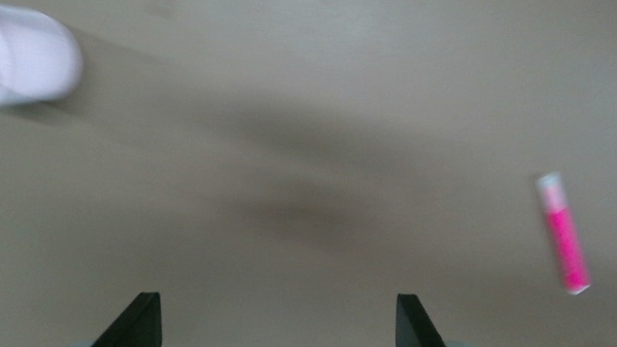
<question>What's the forward offset of the pink marker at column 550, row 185 from the fingertips along the tool axis? Tell me briefly.</question>
<answer>Estimated 23.1 cm.</answer>
<question>lateral offset of the pink marker from the end effector's fingertips. Tell me briefly.</question>
<answer>25.4 cm right.</answer>
<question>How far should the fingers shift up or down, in the wrist frame, to be in line with the pink marker? Tell me briefly.</question>
<answer>A correction of 0.8 cm up.</answer>
